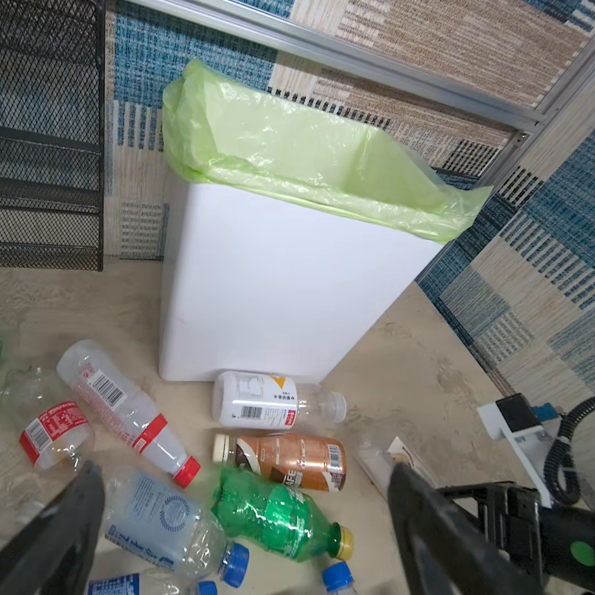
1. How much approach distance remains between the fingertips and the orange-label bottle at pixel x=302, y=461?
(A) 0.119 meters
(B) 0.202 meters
(B) 0.202 meters
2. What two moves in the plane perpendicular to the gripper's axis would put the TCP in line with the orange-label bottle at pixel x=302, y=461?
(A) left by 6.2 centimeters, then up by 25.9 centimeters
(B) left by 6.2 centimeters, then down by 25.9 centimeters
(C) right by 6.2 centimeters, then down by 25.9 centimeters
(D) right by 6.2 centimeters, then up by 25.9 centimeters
(C) right by 6.2 centimeters, then down by 25.9 centimeters
